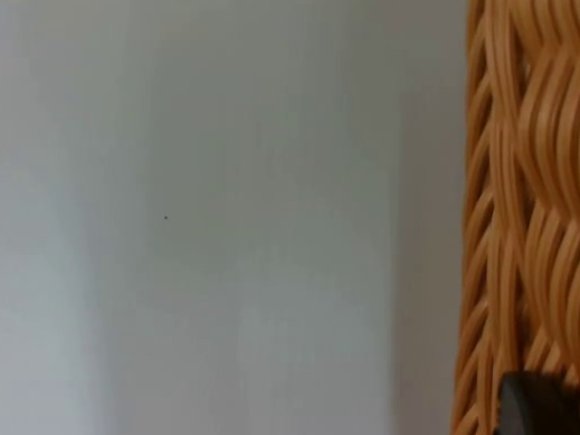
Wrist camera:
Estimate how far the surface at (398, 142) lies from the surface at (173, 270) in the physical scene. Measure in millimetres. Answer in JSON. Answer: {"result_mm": 88}
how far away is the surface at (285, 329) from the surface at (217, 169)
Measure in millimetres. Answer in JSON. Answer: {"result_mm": 58}
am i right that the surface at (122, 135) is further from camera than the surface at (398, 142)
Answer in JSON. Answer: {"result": false}
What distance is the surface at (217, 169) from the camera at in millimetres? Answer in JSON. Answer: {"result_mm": 210}
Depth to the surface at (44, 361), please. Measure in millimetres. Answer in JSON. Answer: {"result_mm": 196}
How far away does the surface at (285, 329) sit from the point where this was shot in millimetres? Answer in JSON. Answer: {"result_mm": 227}
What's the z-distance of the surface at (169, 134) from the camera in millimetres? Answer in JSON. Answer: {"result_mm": 202}
